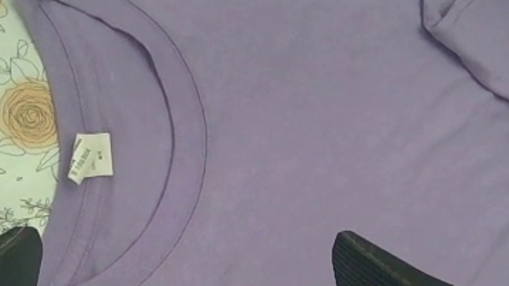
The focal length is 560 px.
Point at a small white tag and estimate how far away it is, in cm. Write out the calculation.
Pixel: (92, 159)
Endpoints: (87, 135), (91, 176)
Span in the image = √((91 − 87)² + (176 − 135)²) = 41 px
Actual span ≈ 2.3 cm
Depth = focal length × actual span ÷ span in the image = 560 × 2.3 ÷ 41 = 31.4 cm
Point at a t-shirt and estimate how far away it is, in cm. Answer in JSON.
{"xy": [309, 50], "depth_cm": 37.2}
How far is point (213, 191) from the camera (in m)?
0.329
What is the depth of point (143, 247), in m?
0.310
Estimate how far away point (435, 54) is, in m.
0.407
